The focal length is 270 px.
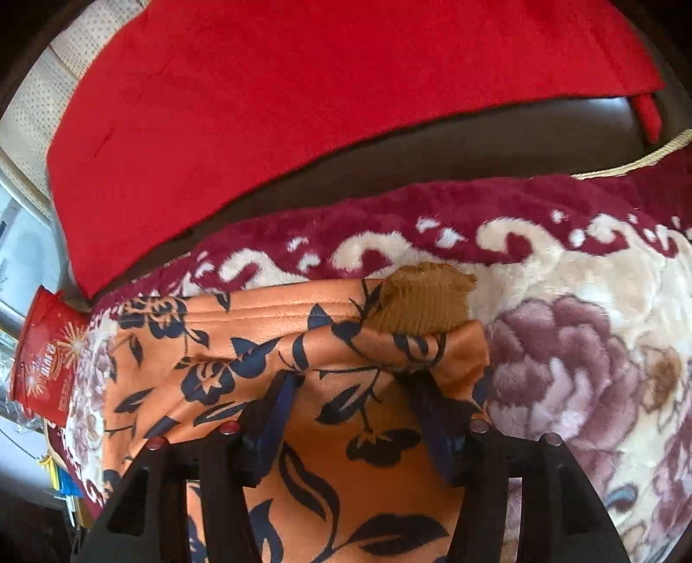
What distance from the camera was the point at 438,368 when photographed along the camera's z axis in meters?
0.104

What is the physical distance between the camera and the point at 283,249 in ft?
0.741

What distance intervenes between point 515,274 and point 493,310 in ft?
0.106

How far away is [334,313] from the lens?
0.124 m

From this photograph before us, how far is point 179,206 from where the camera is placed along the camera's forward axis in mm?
275

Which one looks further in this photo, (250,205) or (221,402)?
(250,205)

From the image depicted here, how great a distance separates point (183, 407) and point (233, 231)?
20.2cm

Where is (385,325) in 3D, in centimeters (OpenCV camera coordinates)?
(1.4, 0.9, 10.8)

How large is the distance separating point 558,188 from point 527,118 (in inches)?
2.80

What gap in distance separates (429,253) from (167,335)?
0.192 m

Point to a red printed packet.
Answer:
(43, 355)

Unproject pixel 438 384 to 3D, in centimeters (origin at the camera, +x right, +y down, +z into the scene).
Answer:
(3.7, 3.4, 10.5)

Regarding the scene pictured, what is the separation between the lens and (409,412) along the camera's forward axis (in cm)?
10.4

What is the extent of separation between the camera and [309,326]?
124mm

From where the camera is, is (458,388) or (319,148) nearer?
(458,388)

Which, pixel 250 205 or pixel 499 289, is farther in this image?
pixel 250 205

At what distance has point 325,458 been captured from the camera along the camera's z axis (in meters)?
0.095

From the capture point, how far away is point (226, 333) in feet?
0.451

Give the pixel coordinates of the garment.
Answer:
[268, 338]
